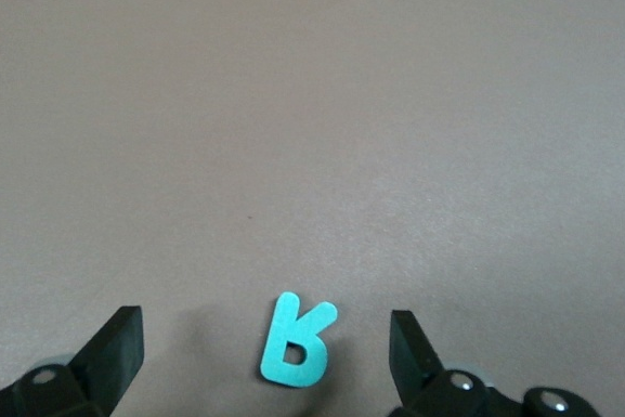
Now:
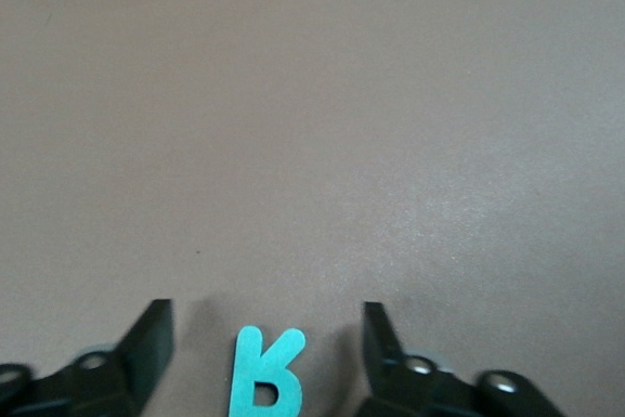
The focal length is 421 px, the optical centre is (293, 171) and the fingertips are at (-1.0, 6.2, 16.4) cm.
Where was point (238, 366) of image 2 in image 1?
[275, 325]
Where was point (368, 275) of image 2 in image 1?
[398, 268]
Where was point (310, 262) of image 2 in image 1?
[348, 247]
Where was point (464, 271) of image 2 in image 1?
[483, 282]
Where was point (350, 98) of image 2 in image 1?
[408, 103]
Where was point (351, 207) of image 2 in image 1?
[393, 205]
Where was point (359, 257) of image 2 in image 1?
[393, 251]
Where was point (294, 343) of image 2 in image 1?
[326, 315]
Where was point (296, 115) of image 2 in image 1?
[355, 109]
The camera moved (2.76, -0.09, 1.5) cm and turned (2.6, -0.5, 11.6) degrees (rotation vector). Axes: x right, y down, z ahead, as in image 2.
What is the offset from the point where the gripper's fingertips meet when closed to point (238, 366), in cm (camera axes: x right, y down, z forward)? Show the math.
Match in image 1: (275, 325)
Lens distortion: small
With the camera's turn undone = (275, 325) rotated by (-2.6, 0.5, -11.6) degrees = (312, 347)
Parallax in x = 312 - 238 = 74 px
Pixels from centre = 312 - 293 = 19 px
Depth = (focal length * move right - pixels from centre * move ahead) / parallax = (421 * 2.76 - 19 * 1.5) / 74 = (1161.96 - 28.5) / 74 = 1133.46 / 74 = 15.3 cm
Right of the camera = (x - centre x) * depth / focal length = (238 - 293) * 15.3 / 421 = -2.0 cm
Down from the camera = (y - centre y) * depth / focal length = (366 - 171) * 15.3 / 421 = 7.1 cm
Offset = (right, down, depth) - fingertips = (-2.0, 7.1, 15.3) - (-1.0, 6.2, 16.4) = (-1.0, 0.9, -1.1) cm
Is that point where the fingertips would close? yes
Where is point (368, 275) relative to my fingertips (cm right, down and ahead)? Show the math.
Match in image 1: (398, 268)
Lens distortion: small
With the camera's turn undone = (398, 268) rotated by (-2.6, 0.5, -11.6) degrees = (423, 265)
Parallax in x = 423 - 368 = 55 px
Pixels from centre = 423 - 293 = 130 px
Depth = (focal length * move right - pixels from centre * move ahead) / parallax = (421 * 2.76 - 130 * 1.5) / 55 = (1161.96 - 195) / 55 = 966.96 / 55 = 17.6 cm
Right of the camera = (x - centre x) * depth / focal length = (368 - 293) * 17.6 / 421 = 3.1 cm
Down from the camera = (y - centre y) * depth / focal length = (275 - 171) * 17.6 / 421 = 4.3 cm
Offset = (right, down, depth) - fingertips = (3.1, 4.3, 17.6) - (-1.0, 6.2, 16.4) = (4.1, -1.9, 1.2) cm
Is that point where the fingertips would close? maybe
